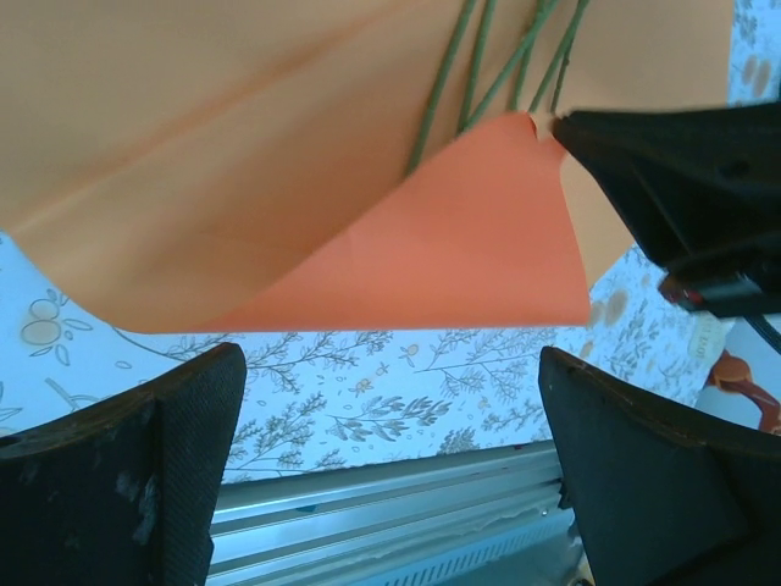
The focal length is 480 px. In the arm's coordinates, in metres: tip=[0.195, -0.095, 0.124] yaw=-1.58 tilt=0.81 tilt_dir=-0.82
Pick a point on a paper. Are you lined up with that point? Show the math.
Paper: pixel (193, 143)
Spot straight below the gripper: (299, 299)
Offset right in the image: about -0.021 m
Offset up in the image: about 0.061 m
Image right, in the arm's axes = (cos(yaw), sin(yaw)) = (cos(-1.58), sin(-1.58)) = (-0.009, -1.000)
Image up, in the arm's axes = (-sin(yaw), cos(yaw)) = (1.000, -0.009)
Move = offset right * image right + offset up * image up = -0.021 * (-0.009, -1.000) + 0.061 * (1.000, -0.009) = (0.061, 0.020) m
Target = tip + move = (0.195, -0.095) + (0.061, 0.020) = (0.256, -0.075) m
Length of the move = sqrt(0.061^2 + 0.020^2) = 0.064 m
Lined up (within 0.02 m)? 0.064 >= 0.02, so no
